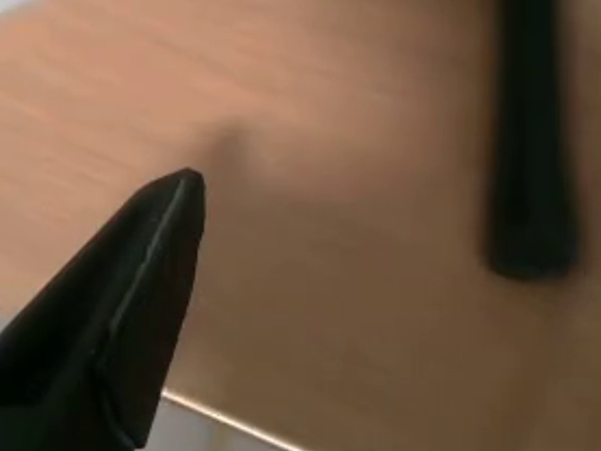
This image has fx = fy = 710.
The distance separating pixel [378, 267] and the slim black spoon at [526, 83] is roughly 6 cm.
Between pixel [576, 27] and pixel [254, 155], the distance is 9 cm.
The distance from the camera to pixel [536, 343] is 16 cm.
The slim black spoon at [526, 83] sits 17 cm from the camera.
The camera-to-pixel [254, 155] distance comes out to 18 cm.
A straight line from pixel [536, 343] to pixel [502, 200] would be 3 cm long.
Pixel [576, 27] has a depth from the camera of 18 cm.
